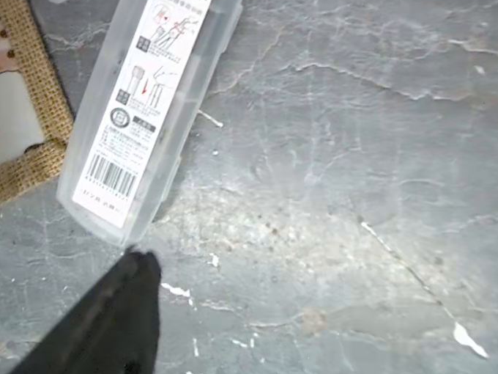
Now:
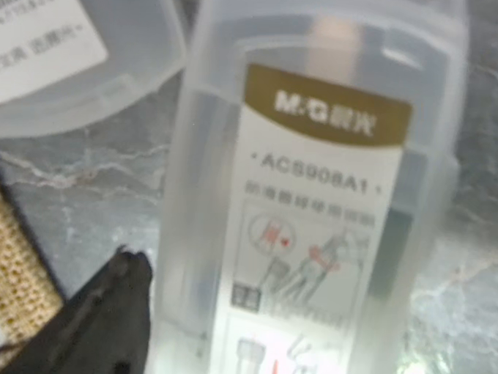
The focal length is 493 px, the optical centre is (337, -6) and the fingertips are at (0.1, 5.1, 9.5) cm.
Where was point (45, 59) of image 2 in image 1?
out of view
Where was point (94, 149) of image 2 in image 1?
[93, 23]
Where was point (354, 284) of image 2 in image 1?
[188, 42]
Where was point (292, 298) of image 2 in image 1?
[162, 46]
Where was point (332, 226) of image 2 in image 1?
[185, 13]
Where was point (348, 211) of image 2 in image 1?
[193, 7]
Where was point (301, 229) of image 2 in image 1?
[173, 13]
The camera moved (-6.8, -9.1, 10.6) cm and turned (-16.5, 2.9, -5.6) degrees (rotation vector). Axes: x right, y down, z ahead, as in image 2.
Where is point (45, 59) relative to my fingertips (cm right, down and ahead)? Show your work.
Match in image 1: out of view, so can't triangulate
Depth by eye ≈ 7.5 cm
Right of the camera = (x − centre x) × depth / focal length = (45 − 337) × 7.5 / 493 = -4.4 cm
Down from the camera = (y − centre y) × depth / focal length = (59 − (-6)) × 7.5 / 493 = 1.0 cm
Offset = (right, down, depth) − fingertips = (-4.4, 1.0, 7.5) − (0.1, 5.1, 9.5) = (-4.5, -4.1, -2.0) cm
Would closing now pinch that exact spot? no
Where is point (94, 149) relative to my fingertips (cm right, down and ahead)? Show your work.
Match in image 1: (93, 23)
Lens distortion: small
Corrected for the turn = (93, 23) rotated by (16.5, -2.9, 5.6) degrees = (58, -149)
Shift in y = -149 − 149 = -298 px
Pixels from centre = -149 − (-6) = -143 px
Depth = (focal length × move down − pixels from centre × move ahead) / shift = (493 × (-9.1) − (-143) × 10.6) / (-298) = (-4486.3 − (-1515.8)) / (-298) = -2970.5 / (-298) = 10.0 cm
Right of the camera ≈ -4.9 cm
Down from the camera ≈ 2.9 cm
Offset = (right, down, depth) − fingertips = (-4.9, 2.9, 10.0) − (0.1, 5.1, 9.5) = (-5.0, -2.2, 0.5) cm
Would closing now pinch that exact spot? maybe
